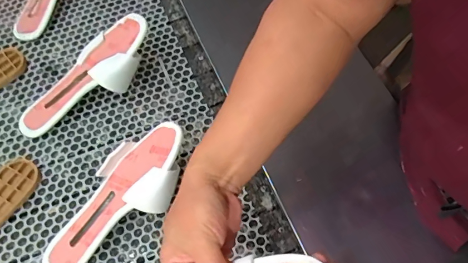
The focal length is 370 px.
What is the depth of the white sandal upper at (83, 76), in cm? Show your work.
Edge pixels: (145, 19), (33, 138)
True span ≈ 26.2 cm
Apparent span = sqrt((145 - 33)^2 + (138 - 19)^2) = 163 px
Distance from the camera = focal length * true span / apparent span = 370 * 26.2 / 163 = 59.5 cm
